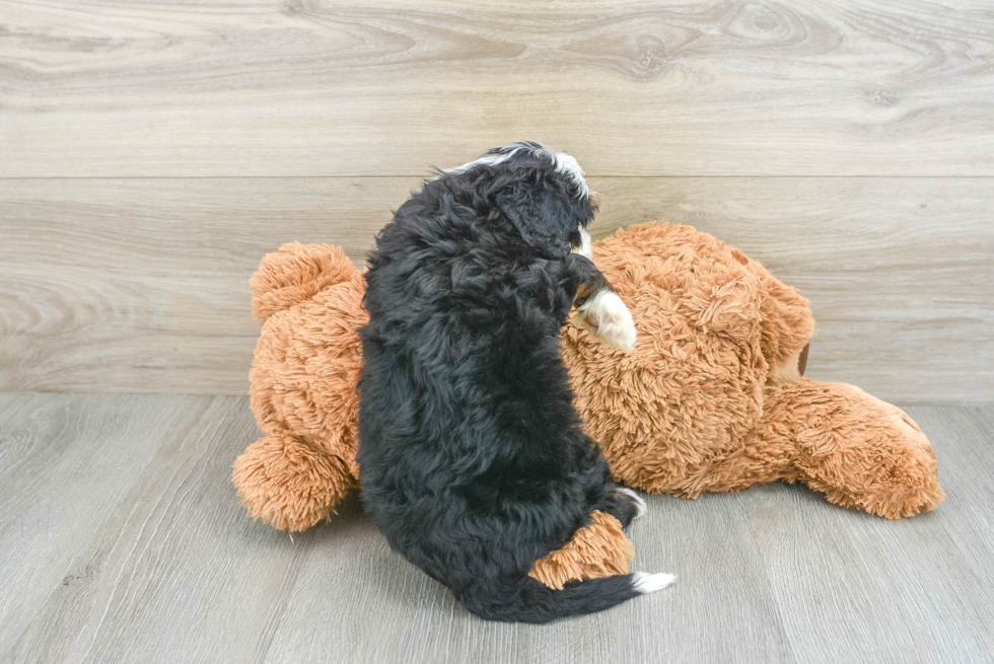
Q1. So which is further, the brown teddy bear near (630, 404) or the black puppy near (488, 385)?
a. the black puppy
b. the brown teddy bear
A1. b

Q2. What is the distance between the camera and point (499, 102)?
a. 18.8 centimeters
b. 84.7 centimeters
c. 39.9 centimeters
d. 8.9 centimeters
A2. b

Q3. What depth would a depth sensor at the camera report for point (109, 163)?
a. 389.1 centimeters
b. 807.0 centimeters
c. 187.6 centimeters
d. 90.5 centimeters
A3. d

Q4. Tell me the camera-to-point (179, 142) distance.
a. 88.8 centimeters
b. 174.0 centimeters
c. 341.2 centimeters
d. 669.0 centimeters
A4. a

